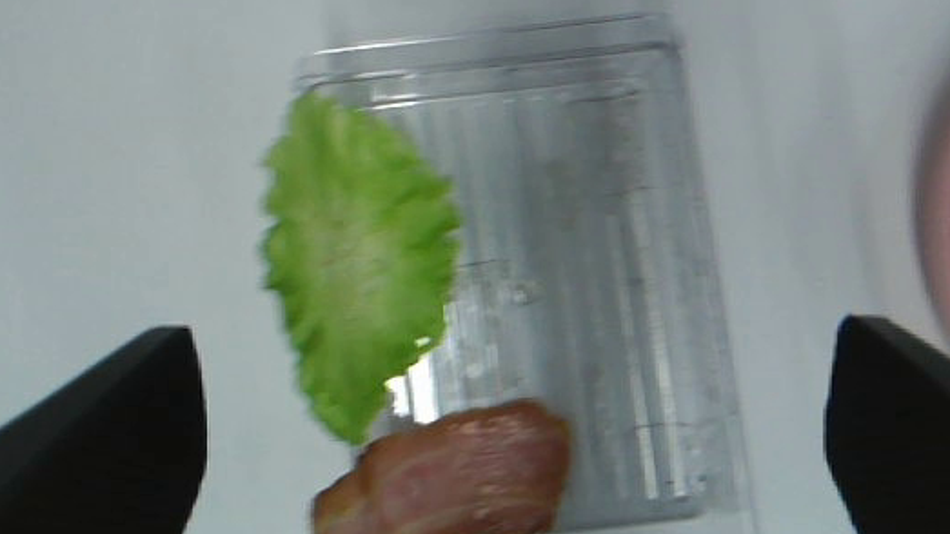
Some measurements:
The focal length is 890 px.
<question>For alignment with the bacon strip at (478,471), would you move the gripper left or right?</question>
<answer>left</answer>
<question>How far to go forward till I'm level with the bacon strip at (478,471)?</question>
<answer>approx. 6.3 inches</answer>
